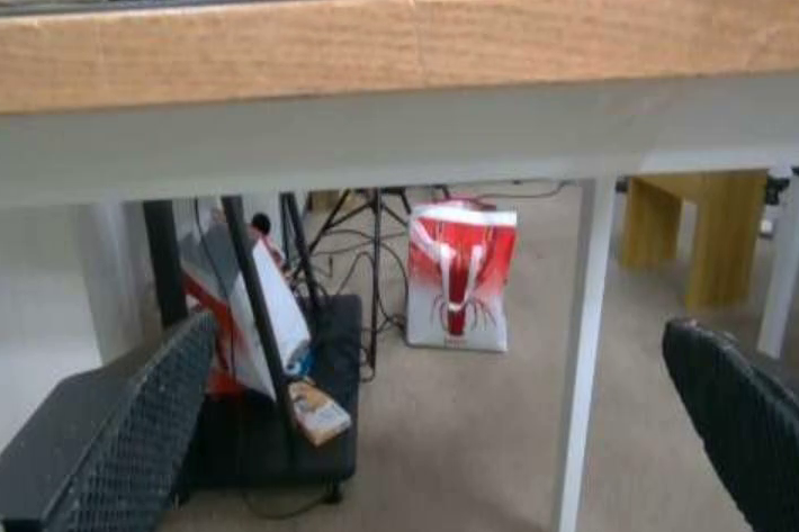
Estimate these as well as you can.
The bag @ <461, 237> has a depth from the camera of 58.5 inches.
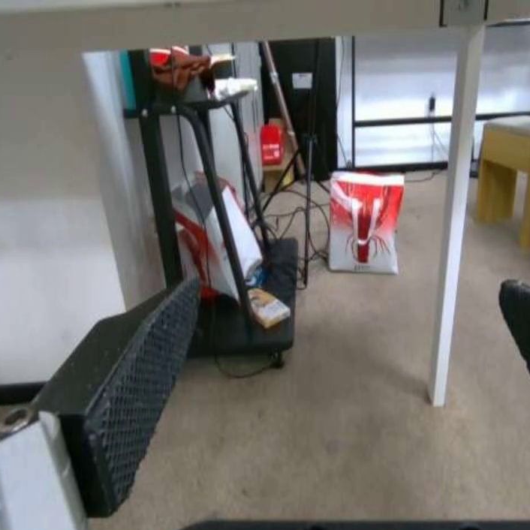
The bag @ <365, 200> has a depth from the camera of 56.8 inches.
